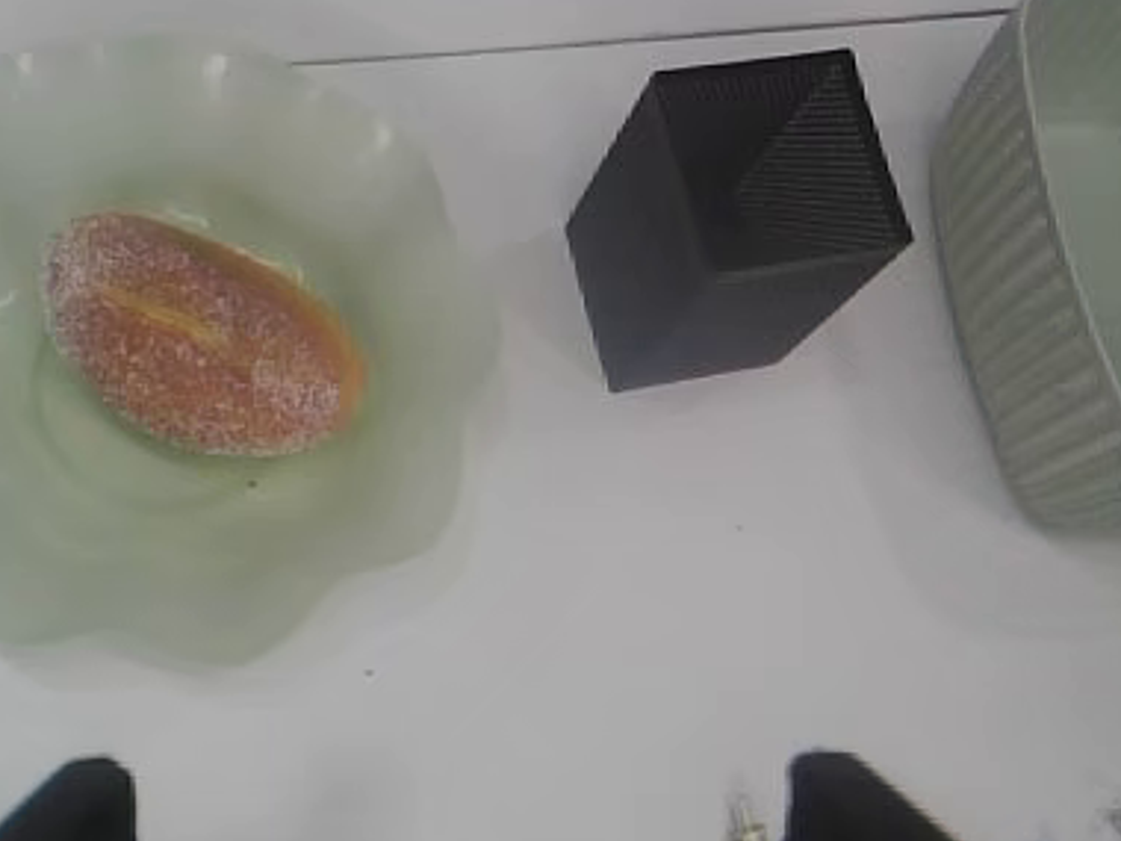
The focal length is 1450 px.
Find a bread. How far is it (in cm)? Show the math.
Location: (193, 340)
Edge pixels: (48, 269), (349, 419)
Span in pixels = √((349 − 48)² + (419 − 269)²) = 336 px
Actual span ≈ 11.0 cm
Depth = focal length × actual span ÷ span in pixels = 1450 × 11.0 ÷ 336 = 47.5 cm
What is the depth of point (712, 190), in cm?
55.0
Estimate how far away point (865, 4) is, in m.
0.621
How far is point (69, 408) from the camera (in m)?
0.508
